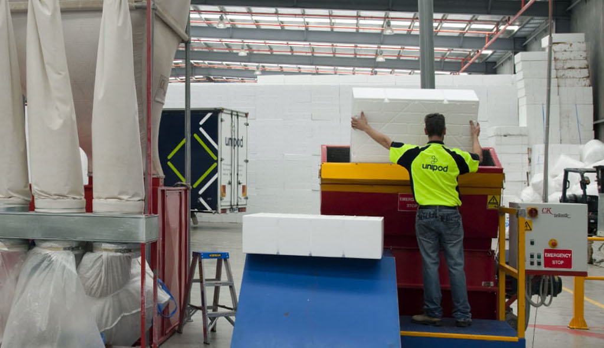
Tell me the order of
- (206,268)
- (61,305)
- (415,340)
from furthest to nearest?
1. (206,268)
2. (415,340)
3. (61,305)

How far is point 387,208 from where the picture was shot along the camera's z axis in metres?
4.91

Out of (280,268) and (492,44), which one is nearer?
(280,268)

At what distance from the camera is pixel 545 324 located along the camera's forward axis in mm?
6941

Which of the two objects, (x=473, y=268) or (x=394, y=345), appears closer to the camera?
(x=394, y=345)

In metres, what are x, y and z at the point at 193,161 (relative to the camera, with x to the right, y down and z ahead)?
(-2.77, -0.33, 14.46)

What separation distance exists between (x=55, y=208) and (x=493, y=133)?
1418 centimetres

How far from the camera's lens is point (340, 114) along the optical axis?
17156 mm

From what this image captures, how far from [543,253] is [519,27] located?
15.7 meters

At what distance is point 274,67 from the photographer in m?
25.6

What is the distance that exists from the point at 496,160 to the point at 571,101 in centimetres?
1233

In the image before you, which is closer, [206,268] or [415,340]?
[415,340]

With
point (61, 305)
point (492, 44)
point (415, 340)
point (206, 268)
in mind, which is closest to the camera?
point (61, 305)

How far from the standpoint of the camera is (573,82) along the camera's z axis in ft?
51.4

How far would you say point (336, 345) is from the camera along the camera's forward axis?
3.71m

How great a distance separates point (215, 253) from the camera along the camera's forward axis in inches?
243

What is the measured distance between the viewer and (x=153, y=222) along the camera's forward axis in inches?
150

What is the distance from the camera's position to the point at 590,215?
11.3 m

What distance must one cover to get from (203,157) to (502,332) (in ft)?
35.9

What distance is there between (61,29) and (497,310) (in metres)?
4.15

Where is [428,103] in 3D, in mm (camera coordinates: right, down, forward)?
(1072, -593, 4762)

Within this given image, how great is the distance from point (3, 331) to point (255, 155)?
13690 mm

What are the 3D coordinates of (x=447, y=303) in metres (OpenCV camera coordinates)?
(1.33, 1.17, 5.12)
